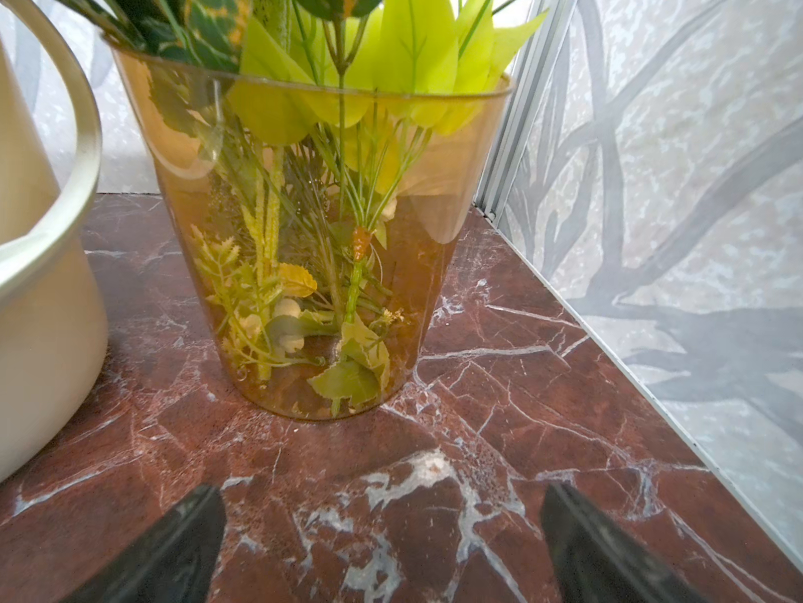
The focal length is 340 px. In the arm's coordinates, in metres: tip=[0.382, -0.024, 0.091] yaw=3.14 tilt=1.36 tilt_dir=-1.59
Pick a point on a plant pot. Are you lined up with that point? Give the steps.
Plant pot: pixel (320, 185)
Where the gripper would land, going straight down: (363, 592)
Offset right in the image ≈ -0.027 m
Offset up in the image ≈ 0.069 m
Image right, in the arm's axes = (cos(yaw), sin(yaw)) = (cos(3.14), sin(3.14)) = (-1.000, 0.002)
Image up, in the arm's axes = (-sin(yaw), cos(yaw)) = (-0.002, -1.000)
Move = offset right × image right + offset up × image up = -0.027 × (-1.000, 0.002) + 0.069 × (-0.002, -1.000) = (0.027, -0.069) m
Goal = tip + move = (0.382, -0.024) + (0.027, -0.069) = (0.409, -0.093) m
Length of the move = √(0.027² + (-0.069)²) = 0.074 m
Lined up (within 0.02 m)? 0.074 ≥ 0.02, so no
